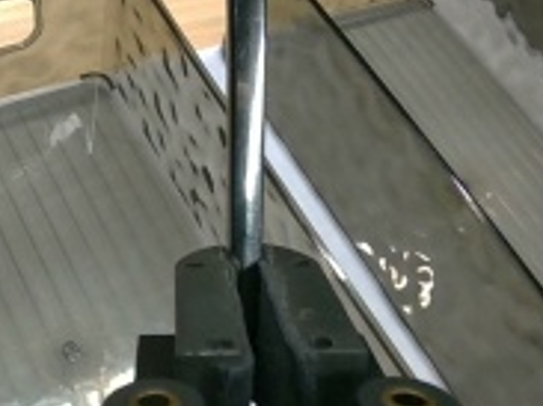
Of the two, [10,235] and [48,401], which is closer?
[48,401]

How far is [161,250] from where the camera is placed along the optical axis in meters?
0.277

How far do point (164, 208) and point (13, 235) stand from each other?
0.067m

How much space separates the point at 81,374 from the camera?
238 millimetres

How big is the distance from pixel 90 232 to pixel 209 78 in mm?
87

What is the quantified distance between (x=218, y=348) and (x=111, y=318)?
0.194 metres

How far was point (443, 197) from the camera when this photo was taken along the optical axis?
0.247m

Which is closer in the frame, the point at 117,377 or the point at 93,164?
the point at 117,377

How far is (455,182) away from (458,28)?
0.660 ft

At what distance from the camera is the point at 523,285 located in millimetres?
228

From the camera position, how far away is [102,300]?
257mm

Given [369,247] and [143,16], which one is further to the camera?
[369,247]

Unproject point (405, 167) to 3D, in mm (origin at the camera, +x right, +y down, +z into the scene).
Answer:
(51, -13, 259)

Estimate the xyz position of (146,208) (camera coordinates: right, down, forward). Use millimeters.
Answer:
(-56, 3, 285)

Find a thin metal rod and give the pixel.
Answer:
(244, 78)

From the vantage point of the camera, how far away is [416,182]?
257 millimetres

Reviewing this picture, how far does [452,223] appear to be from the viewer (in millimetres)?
247

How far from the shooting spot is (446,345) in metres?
0.272
